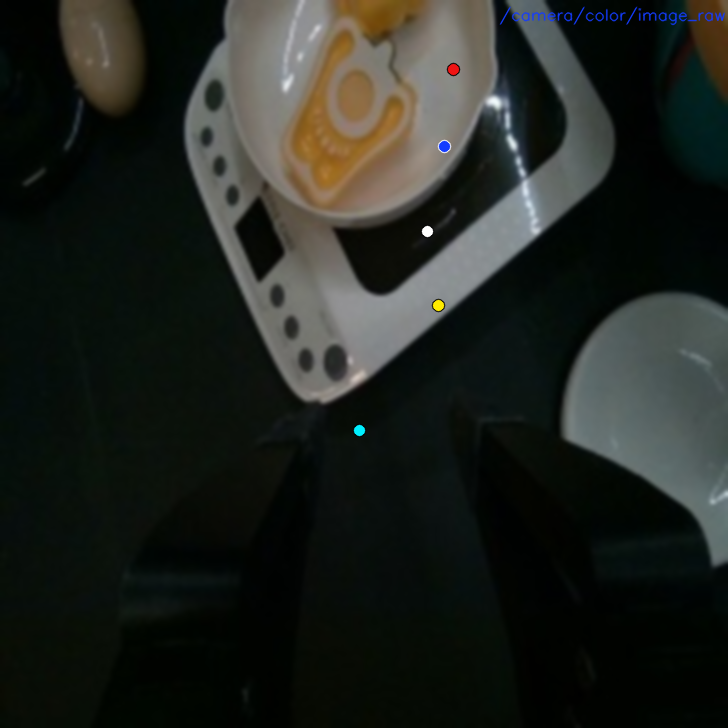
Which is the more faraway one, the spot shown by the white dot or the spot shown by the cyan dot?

The spot shown by the cyan dot.

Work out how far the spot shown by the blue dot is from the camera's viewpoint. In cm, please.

About 19.6 cm.

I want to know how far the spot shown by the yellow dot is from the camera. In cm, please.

About 21.3 cm.

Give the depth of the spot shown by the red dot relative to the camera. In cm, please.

About 20.5 cm.

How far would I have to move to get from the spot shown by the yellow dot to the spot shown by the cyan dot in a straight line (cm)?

About 7.2 cm.

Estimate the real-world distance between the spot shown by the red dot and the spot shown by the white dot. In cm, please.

About 5.6 cm.

